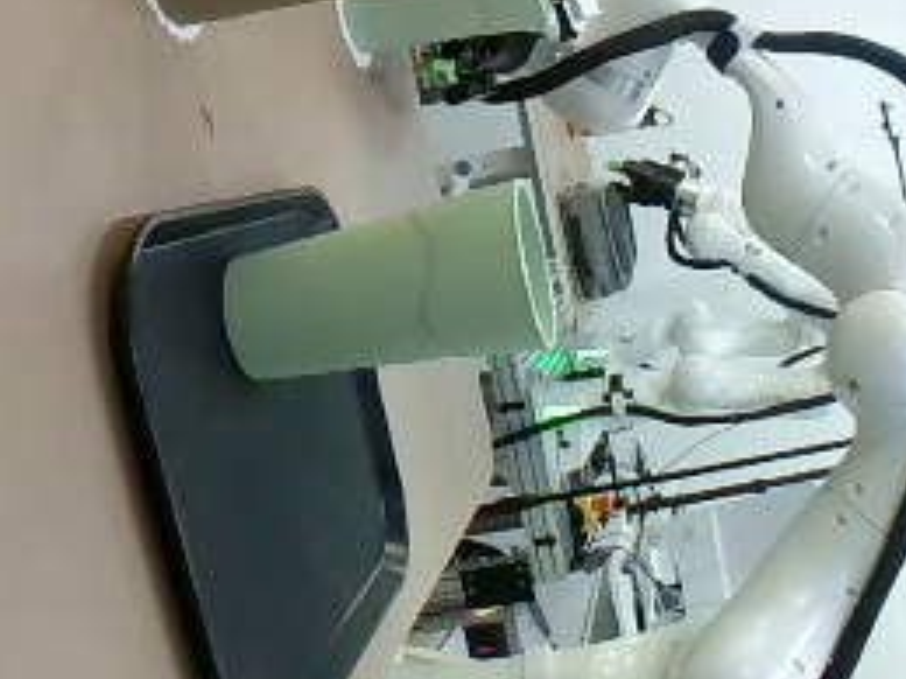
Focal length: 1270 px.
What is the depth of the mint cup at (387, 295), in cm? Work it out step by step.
Actual size ≈ 7.0 cm
Opposite edges: (377, 220), (397, 362)
Size in the image = √((397 - 377)² + (362 - 220)²) = 143 px
Depth = focal length × actual size / size in the image = 1270 × 7.0 / 143 = 62.2 cm
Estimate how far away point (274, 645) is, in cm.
60.5
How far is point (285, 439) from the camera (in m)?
0.678
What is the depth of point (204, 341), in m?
0.599
